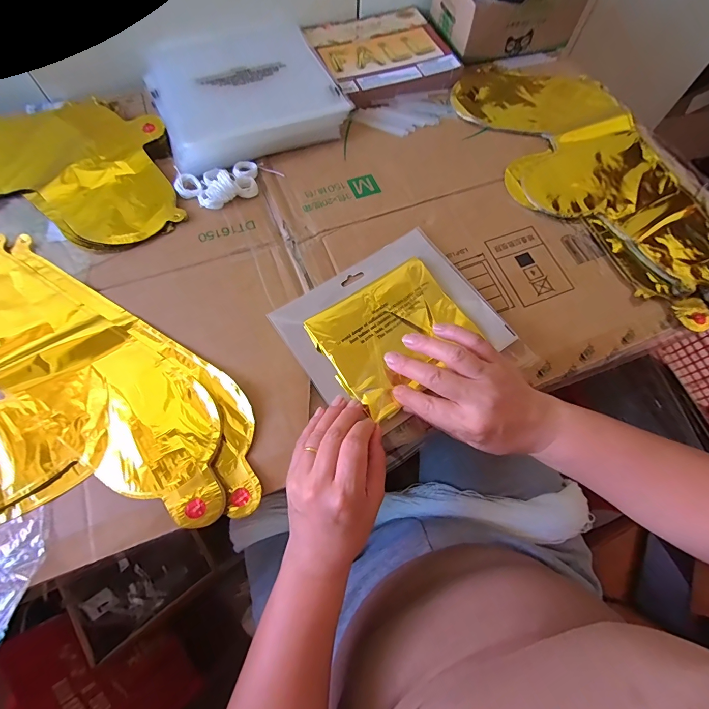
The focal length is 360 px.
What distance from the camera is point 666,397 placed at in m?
0.600

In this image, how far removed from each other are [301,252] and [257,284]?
0.063 metres

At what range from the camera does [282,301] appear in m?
0.378

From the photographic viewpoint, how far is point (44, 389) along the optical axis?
0.333 metres

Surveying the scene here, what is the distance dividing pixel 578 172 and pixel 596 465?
0.395m

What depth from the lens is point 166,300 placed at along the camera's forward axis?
1.221 ft

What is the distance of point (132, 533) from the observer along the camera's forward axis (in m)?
0.298

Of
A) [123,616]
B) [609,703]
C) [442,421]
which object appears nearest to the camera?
[609,703]

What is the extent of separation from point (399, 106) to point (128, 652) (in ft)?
3.647

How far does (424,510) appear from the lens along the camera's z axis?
1.429 feet

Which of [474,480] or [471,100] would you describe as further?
[471,100]

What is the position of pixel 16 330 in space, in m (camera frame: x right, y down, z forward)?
(-0.331, -0.024, 0.351)

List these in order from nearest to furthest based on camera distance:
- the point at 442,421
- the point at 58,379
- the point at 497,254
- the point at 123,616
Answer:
the point at 442,421 < the point at 58,379 < the point at 497,254 < the point at 123,616

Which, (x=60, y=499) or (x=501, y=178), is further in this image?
(x=501, y=178)

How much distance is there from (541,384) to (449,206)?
23.0 centimetres

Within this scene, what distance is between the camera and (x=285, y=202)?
1.406 feet

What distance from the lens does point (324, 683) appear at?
0.860 feet

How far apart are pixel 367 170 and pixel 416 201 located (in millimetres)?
78

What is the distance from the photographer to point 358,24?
1.826ft

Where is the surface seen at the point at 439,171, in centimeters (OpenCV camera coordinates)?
(10.7, -23.1, 45.3)

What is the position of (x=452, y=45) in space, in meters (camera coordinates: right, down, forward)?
(0.147, -0.464, 0.539)

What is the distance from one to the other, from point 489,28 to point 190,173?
45.9cm
